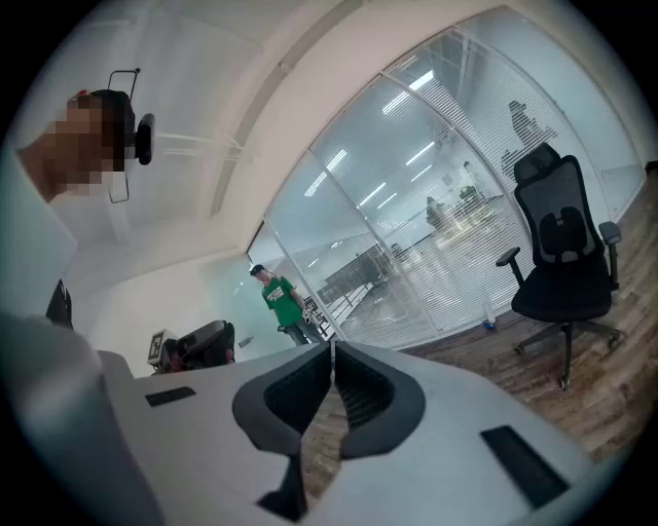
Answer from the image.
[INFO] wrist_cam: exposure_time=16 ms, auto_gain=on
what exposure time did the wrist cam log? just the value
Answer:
16 ms
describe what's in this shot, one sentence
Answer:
A fisheye view of an office with a pale tabletop and dark gripper jaws in front, glass partitions behind, a black swivel chair on the right, and two people on the left.
Say the depth of the blinds at 464,268. Tell me briefly.
Answer:
The depth of the blinds at 464,268 is 91.2 centimetres.
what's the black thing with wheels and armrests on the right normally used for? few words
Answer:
Sitting at a desk
